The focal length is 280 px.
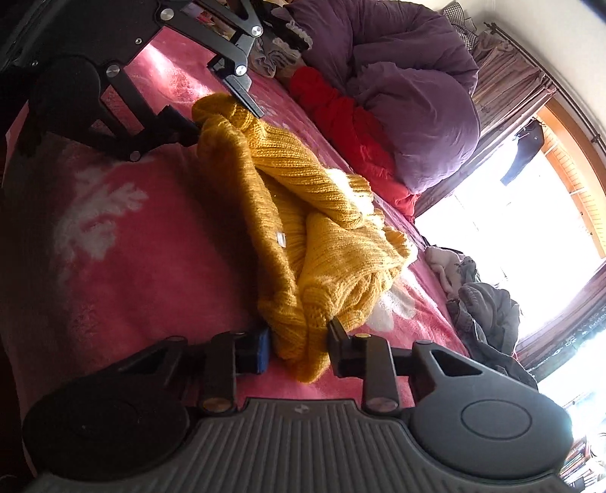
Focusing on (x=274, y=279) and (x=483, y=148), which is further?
(x=483, y=148)

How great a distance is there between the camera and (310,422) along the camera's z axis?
5.3 cm

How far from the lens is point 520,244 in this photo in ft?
9.046

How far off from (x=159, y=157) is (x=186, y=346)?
0.461 ft

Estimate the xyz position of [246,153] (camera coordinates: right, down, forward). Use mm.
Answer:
(-32, -62, 162)

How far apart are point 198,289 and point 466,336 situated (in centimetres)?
61.1

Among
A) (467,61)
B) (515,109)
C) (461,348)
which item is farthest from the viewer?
(515,109)

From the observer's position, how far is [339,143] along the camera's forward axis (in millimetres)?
691

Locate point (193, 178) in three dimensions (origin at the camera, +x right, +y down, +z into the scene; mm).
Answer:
(-75, -55, 185)

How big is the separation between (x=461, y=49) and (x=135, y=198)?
1018 mm

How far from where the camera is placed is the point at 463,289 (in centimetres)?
64.5

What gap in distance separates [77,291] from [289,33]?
0.669 metres

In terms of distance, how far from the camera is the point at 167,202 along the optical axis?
0.155 m

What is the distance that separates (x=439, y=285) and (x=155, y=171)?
0.733 metres

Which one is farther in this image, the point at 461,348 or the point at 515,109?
the point at 515,109

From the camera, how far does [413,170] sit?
2.515ft

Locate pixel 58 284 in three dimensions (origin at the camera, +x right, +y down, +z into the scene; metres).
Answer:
(-0.102, 0.012, 0.086)

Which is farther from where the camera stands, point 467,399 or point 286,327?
point 286,327

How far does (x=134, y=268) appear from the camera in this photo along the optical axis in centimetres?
11.8

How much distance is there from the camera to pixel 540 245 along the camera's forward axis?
2581mm

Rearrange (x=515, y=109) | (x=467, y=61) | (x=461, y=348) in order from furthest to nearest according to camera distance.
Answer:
(x=515, y=109) → (x=467, y=61) → (x=461, y=348)

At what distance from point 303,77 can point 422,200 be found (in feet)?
6.063

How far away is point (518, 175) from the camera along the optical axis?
2.272 metres
